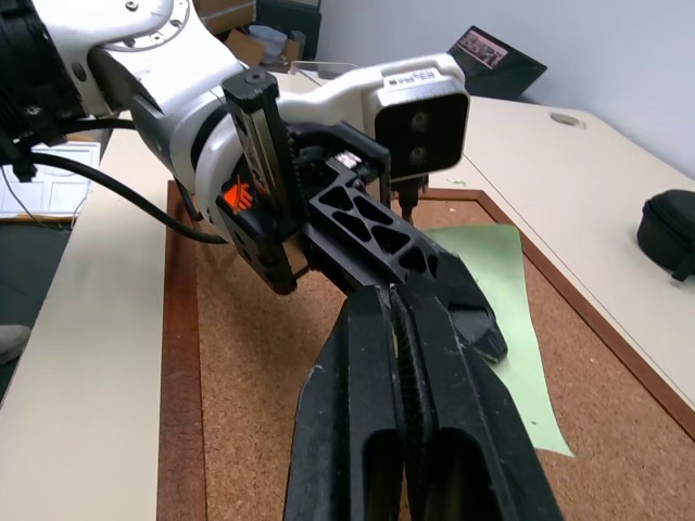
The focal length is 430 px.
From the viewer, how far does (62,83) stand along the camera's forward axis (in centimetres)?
18.6

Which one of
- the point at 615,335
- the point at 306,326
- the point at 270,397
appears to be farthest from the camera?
the point at 615,335

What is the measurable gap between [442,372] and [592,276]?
1.249 ft

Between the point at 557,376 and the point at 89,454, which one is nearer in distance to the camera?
the point at 89,454

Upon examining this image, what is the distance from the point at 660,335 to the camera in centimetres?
33.3

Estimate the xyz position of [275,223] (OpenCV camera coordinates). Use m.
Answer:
(-0.021, -0.012, 0.136)

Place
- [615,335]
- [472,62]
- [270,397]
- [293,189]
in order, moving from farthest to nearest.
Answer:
[472,62] > [615,335] > [270,397] > [293,189]

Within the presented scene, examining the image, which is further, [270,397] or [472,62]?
[472,62]

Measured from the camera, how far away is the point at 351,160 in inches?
5.99

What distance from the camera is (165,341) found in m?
0.21

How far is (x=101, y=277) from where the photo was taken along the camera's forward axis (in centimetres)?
24.6

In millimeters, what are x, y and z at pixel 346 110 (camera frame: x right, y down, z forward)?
(2, -60, 167)

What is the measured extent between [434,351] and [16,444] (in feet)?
0.61

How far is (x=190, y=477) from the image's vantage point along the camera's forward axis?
0.545 feet

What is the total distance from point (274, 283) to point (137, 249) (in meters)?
0.15

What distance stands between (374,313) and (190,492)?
131 mm

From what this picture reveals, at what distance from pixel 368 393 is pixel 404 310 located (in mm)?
24

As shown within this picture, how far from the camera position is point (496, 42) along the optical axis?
1008 millimetres

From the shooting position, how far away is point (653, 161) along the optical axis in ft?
2.27

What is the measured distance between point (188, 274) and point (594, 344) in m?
0.27

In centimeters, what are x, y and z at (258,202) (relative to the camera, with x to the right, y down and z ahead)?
(-2.7, -1.9, 13.9)

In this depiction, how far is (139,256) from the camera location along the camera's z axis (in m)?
0.26

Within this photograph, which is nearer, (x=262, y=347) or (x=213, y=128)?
(x=213, y=128)
